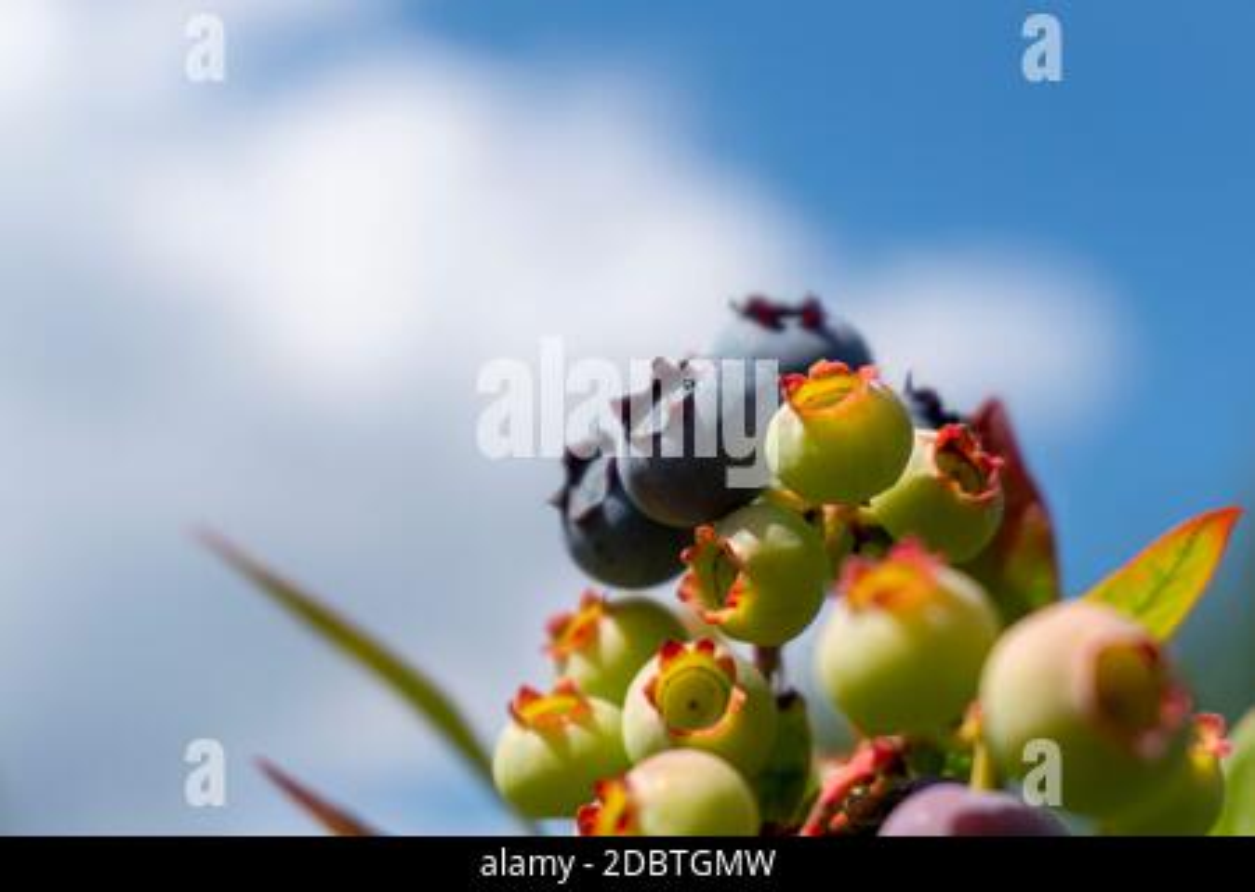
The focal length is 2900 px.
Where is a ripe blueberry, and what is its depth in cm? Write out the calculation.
Position in the image: (969, 815)
Opposite edges: (891, 812), (1061, 823)
Apparent size = sqrt((1061 - 891)^2 + (823 - 812)^2) = 170 px
Real size ≈ 1.1 cm
Depth = focal length * real size / apparent size = 2900 * 1.1 / 170 = 18.8 cm
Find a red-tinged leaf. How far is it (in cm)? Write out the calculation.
Position in the image: (1019, 528)
Opposite edges: (997, 400), (1027, 611)
Apparent size = sqrt((1027 - 997)^2 + (611 - 400)^2) = 213 px
Real size ≈ 1.8 cm
Depth = focal length * real size / apparent size = 2900 * 1.8 / 213 = 24.5 cm
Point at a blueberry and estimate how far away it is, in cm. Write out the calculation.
Position in the image: (1086, 706)
Opposite edges: (1008, 631), (1164, 779)
Apparent size = sqrt((1164 - 1008)^2 + (779 - 631)^2) = 215 px
Real size ≈ 1.3 cm
Depth = focal length * real size / apparent size = 2900 * 1.3 / 215 = 17.5 cm
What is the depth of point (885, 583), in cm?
18.4
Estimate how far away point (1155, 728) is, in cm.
17.5
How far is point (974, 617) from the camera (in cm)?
18.2
